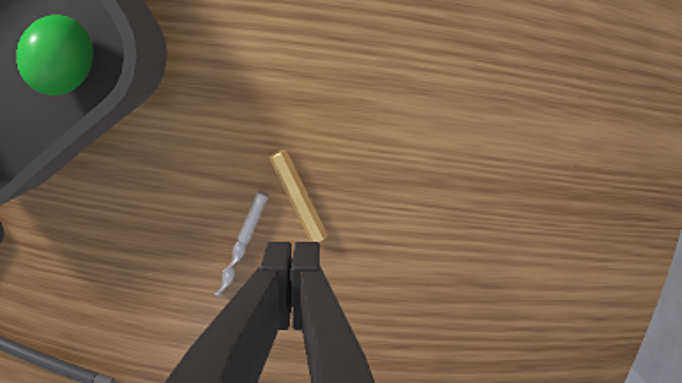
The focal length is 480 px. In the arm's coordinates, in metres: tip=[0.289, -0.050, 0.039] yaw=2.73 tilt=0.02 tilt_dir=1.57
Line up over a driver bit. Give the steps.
Driver bit: at (297, 196)
Where the gripper would land: (301, 200)
Offset right in the picture ≈ -0.002 m
Offset up in the picture ≈ 0.002 m
Picture right, in the arm's axes = (cos(yaw), sin(yaw)) = (cos(2.73), sin(2.73)) = (-0.916, 0.400)
Picture up, in the arm's axes = (-sin(yaw), cos(yaw)) = (-0.400, -0.916)
Move = offset right × picture right + offset up × picture up = -0.002 × (-0.916, 0.400) + 0.002 × (-0.400, -0.916) = (0.001, -0.003) m
Target = tip + move = (0.289, -0.050) + (0.001, -0.003) = (0.290, -0.053) m
Distance to move = √(0.001² + (-0.003)²) = 0.003 m
Already lined up (within 0.02 m)? 0.003 < 0.02, so yes
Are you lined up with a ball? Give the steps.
Ball: at (55, 55)
Where the gripper would land: (301, 200)
Offset right in the picture ≈ -0.110 m
Offset up in the picture ≈ 0.076 m
Picture right, in the arm's axes = (cos(yaw), sin(yaw)) = (cos(2.73), sin(2.73)) = (-0.916, 0.400)
Picture up, in the arm's axes = (-sin(yaw), cos(yaw)) = (-0.400, -0.916)
Move = offset right × picture right + offset up × picture up = -0.110 × (-0.916, 0.400) + 0.076 × (-0.400, -0.916) = (0.070, -0.114) m
Target = tip + move = (0.289, -0.050) + (0.070, -0.114) = (0.359, -0.164) m
Distance to move = √(0.070² + (-0.114)²) = 0.134 m
Lined up (within 0.02 m)? 0.134 ≥ 0.02, so no
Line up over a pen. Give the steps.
Pen: at (41, 359)
Where the gripper would land: (301, 200)
Offset right in the picture ≈ -0.176 m
Offset up in the picture ≈ -0.114 m
Picture right, in the arm's axes = (cos(yaw), sin(yaw)) = (cos(2.73), sin(2.73)) = (-0.916, 0.400)
Picture up, in the arm's axes = (-sin(yaw), cos(yaw)) = (-0.400, -0.916)
Move = offset right × picture right + offset up × picture up = -0.176 × (-0.916, 0.400) + (-0.114) × (-0.400, -0.916) = (0.207, 0.034) m
Target = tip + move = (0.289, -0.050) + (0.207, 0.034) = (0.496, -0.016) m
Distance to move = √(0.207² + 0.034²) = 0.210 m
Already lined up (within 0.02 m)? 0.210 ≥ 0.02, so no
